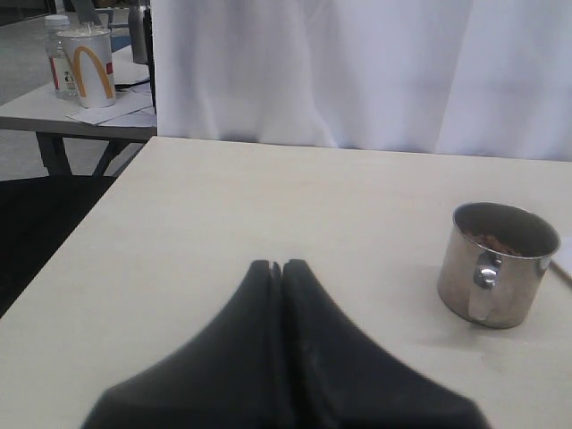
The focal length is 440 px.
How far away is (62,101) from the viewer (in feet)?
2.860

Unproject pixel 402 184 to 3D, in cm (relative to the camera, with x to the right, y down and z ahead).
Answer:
(15.9, -1.4, 59.3)

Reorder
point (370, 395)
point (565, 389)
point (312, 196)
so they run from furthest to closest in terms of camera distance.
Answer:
1. point (312, 196)
2. point (565, 389)
3. point (370, 395)

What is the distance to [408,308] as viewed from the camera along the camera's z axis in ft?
1.280

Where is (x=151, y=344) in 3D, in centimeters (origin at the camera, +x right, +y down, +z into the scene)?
(-10.4, 11.8, 34.7)

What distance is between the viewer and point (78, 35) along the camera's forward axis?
79.7 centimetres

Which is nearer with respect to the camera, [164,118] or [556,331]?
[556,331]

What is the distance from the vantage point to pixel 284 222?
0.504m

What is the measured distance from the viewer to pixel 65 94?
2.956 ft

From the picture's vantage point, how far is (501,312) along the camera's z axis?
0.360m

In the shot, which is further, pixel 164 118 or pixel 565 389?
pixel 164 118

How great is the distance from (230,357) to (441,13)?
2.049 feet

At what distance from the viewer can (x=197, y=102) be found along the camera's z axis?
2.215ft

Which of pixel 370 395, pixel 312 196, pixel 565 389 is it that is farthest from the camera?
pixel 312 196

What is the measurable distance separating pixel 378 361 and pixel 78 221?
558 millimetres

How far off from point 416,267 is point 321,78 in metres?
0.322

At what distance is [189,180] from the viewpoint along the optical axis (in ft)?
1.919

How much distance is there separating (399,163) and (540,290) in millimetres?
283

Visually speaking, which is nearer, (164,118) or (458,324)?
(458,324)

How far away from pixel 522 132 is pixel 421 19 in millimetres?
235

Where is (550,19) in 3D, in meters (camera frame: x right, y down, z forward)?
(0.352, -0.231, 0.586)

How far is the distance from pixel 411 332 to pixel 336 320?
0.309m

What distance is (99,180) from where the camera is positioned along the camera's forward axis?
2.210 feet
